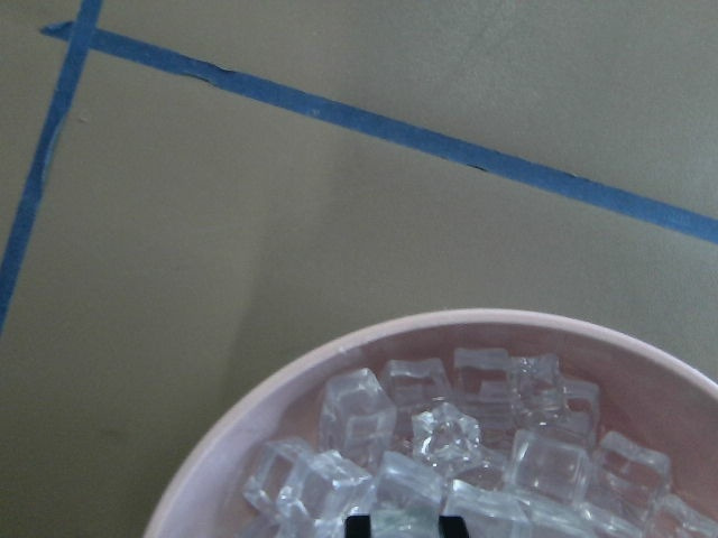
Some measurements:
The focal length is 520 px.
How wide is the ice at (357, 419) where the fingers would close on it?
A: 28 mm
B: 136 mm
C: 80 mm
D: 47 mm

A

